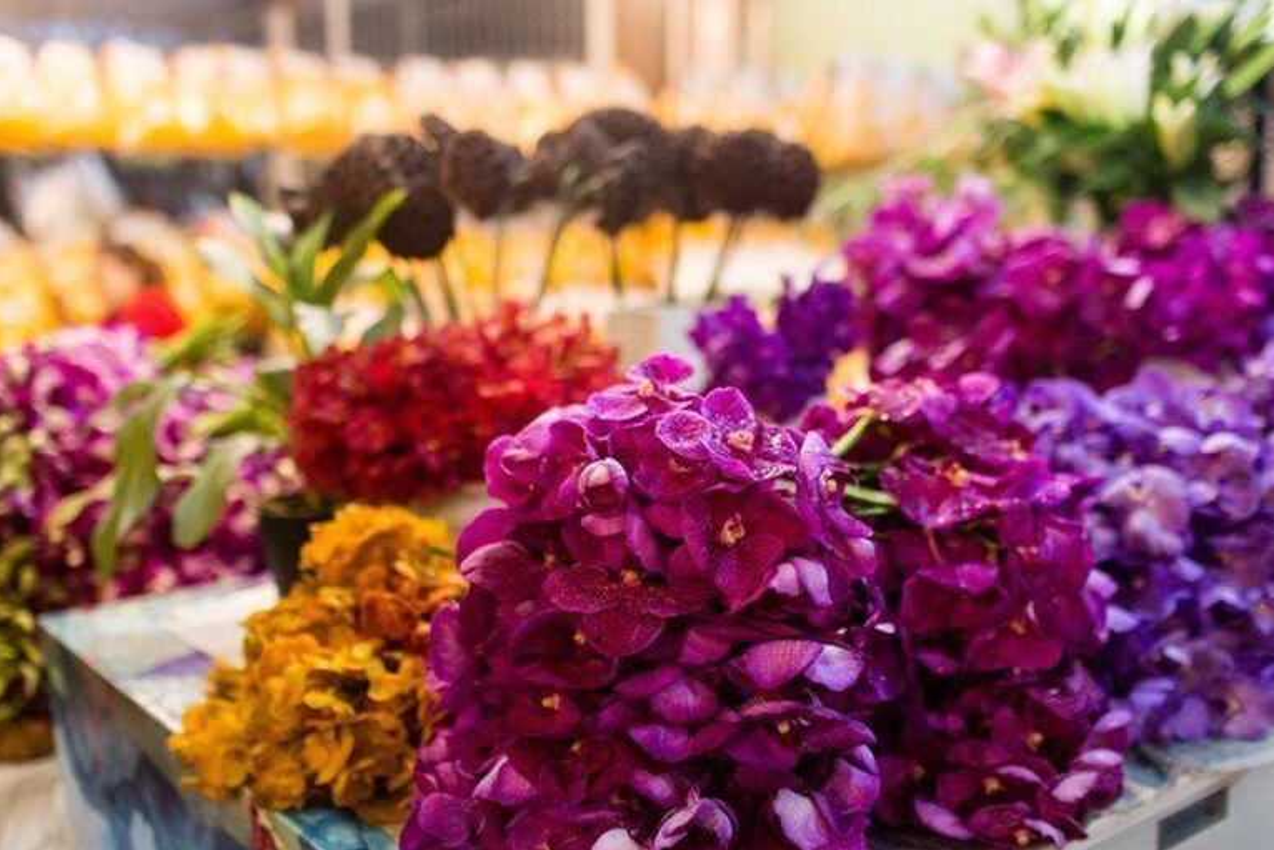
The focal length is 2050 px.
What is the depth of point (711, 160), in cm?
182.8
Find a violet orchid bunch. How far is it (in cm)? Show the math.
Position in the image: (981, 617)
Opposite edges: (931, 380), (1031, 840)
Size in the image = sqrt((1031 - 931)**2 + (840 - 380)**2) = 471 px
Real size ~ 30.5 cm
Distance from the camera = focal length * real size / size in the image = 2050 * 30.5 / 471 = 132.7 cm
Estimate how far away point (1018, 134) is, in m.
2.291
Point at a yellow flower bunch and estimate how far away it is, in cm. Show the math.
Position in the image: (332, 674)
Opposite edges: (255, 800), (422, 520)
Size in the image = sqrt((422 - 255)**2 + (800 - 520)**2) = 326 px
Real size ~ 22.4 cm
Distance from the camera = focal length * real size / size in the image = 2050 * 22.4 / 326 = 140.9 cm
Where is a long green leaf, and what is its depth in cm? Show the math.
Position in the image: (132, 475)
Opposite edges: (100, 575), (167, 377)
Size in the image = sqrt((167 - 100)**2 + (575 - 377)**2) = 209 px
Real size ~ 17.7 cm
Distance from the camera = focal length * real size / size in the image = 2050 * 17.7 / 209 = 173.6 cm
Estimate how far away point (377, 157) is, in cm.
171.0
